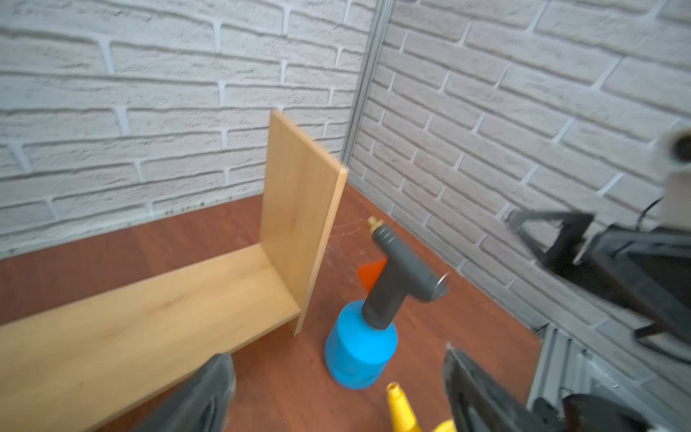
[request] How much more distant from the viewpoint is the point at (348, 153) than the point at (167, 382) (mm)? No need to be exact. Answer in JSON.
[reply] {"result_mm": 597}
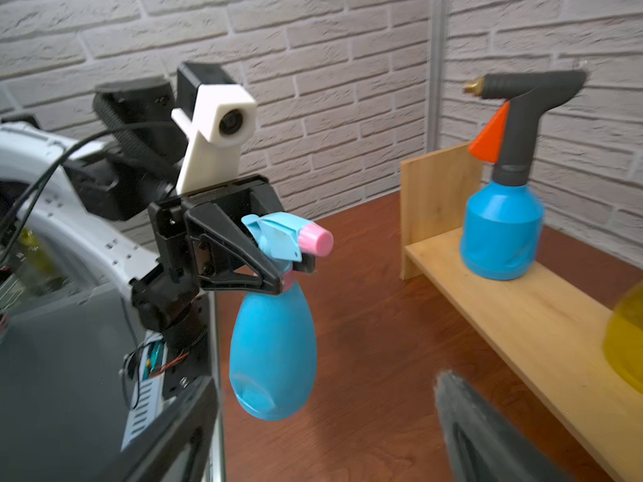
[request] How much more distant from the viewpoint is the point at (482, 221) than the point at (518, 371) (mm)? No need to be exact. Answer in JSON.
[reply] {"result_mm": 70}
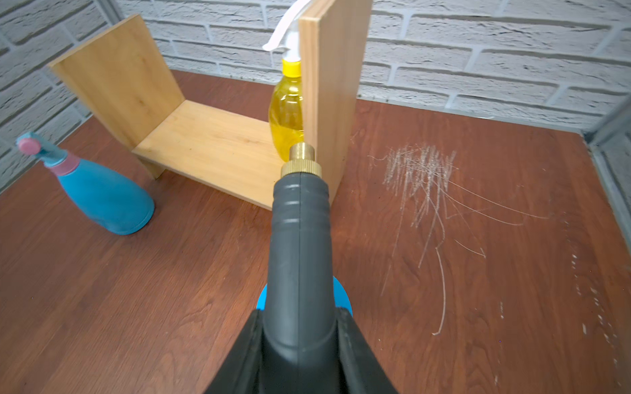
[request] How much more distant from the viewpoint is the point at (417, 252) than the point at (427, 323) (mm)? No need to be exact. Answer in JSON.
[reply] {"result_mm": 51}
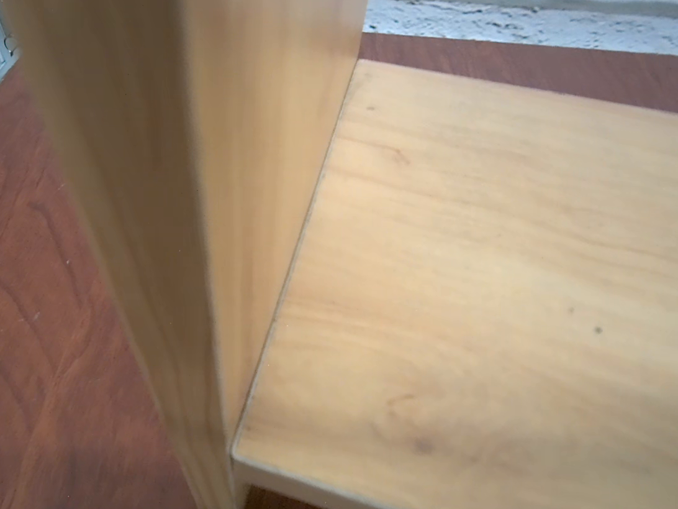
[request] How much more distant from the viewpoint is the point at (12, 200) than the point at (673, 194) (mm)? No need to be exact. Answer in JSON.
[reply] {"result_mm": 50}
